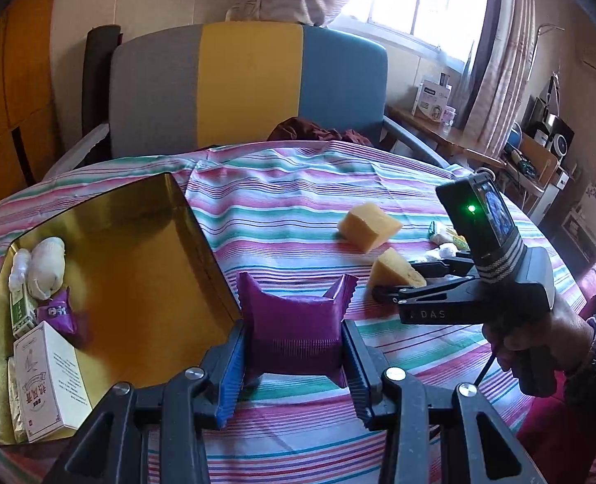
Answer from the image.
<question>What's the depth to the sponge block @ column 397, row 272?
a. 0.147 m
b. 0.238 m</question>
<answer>b. 0.238 m</answer>
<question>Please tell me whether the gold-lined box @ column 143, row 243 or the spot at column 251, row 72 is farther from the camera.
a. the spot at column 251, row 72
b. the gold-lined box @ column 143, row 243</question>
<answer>a. the spot at column 251, row 72</answer>
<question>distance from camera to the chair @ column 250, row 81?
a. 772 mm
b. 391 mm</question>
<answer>a. 772 mm</answer>
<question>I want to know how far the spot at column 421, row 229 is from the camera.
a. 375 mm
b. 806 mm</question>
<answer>a. 375 mm</answer>
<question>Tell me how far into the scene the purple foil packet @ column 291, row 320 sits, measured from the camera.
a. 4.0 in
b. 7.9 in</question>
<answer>a. 4.0 in</answer>
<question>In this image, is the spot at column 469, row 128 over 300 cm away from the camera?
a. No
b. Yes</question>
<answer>a. No</answer>
